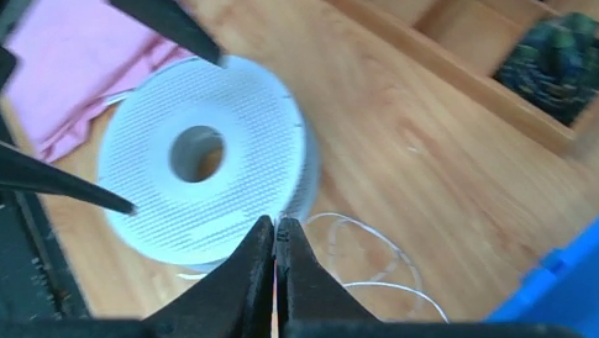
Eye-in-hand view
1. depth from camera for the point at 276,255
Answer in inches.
approximately 5 inches
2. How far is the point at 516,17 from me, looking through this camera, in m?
approximately 0.50 metres
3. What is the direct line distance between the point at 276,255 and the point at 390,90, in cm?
approximately 43 centimetres
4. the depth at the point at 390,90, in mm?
approximately 526 millimetres
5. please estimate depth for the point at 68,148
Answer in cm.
approximately 59 centimetres
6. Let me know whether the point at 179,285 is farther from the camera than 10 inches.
yep
